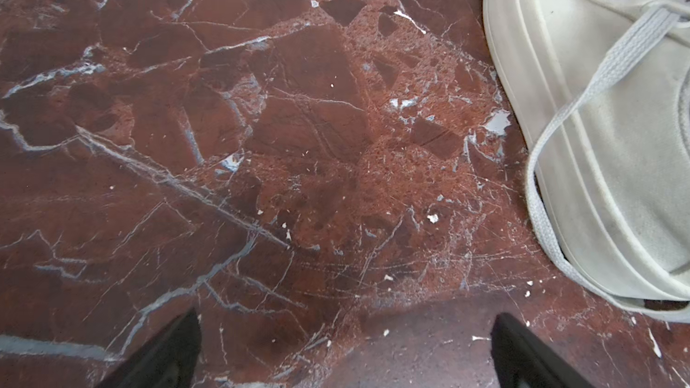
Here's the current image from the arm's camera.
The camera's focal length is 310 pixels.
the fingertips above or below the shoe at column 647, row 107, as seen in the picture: below
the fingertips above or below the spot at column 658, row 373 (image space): above
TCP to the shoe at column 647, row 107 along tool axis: 3.2 inches
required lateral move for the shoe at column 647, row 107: right
